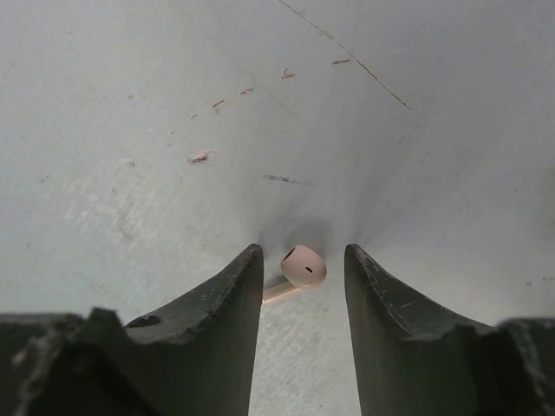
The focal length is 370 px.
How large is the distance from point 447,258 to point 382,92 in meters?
0.07

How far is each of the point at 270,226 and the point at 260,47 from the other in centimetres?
6.6

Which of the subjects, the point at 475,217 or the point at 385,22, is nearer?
the point at 385,22

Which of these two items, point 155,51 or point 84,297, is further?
point 84,297

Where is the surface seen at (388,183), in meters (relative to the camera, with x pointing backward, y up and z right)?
(-0.142, 0.010, 0.043)

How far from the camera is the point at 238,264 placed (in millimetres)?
120

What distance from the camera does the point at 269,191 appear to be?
0.14m

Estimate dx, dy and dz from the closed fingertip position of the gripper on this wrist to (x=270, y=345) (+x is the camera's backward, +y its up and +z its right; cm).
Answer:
(-1.7, -4.3, -1.3)

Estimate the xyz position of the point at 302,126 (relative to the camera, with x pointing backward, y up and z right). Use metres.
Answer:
(-0.137, 0.030, 0.009)

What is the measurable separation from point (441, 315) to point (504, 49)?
10.4cm

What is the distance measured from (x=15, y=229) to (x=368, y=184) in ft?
0.46

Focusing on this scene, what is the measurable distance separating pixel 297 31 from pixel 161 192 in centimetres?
7.7

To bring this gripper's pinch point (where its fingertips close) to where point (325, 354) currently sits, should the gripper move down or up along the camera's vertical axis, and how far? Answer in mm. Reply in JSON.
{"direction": "down", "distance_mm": 48}

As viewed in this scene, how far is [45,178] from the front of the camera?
0.14 meters

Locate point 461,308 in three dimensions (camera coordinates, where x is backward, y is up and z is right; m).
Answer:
(-0.158, -0.044, 0.081)

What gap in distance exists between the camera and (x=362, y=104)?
133mm

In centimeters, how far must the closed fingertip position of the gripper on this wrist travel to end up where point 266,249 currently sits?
1.5

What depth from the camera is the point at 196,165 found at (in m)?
0.14

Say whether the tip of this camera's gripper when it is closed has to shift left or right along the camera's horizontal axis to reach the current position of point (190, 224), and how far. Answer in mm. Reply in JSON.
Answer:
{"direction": "left", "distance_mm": 44}

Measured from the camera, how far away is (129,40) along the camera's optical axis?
0.426 feet

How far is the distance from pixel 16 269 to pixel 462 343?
172 millimetres

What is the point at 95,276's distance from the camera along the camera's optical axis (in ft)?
0.52

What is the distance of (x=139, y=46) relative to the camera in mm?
130

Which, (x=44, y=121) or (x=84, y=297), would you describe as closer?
(x=44, y=121)

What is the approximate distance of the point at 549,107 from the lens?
0.13m
